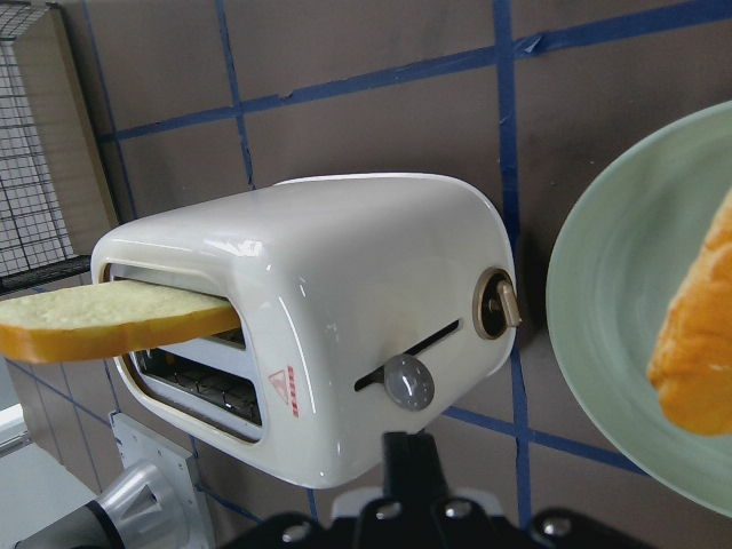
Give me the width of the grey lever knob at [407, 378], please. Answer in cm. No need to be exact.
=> 2cm
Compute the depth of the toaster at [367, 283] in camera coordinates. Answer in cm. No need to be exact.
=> 26cm
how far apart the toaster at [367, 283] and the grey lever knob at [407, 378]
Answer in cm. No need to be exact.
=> 5cm
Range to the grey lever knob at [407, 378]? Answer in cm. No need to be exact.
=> 25cm
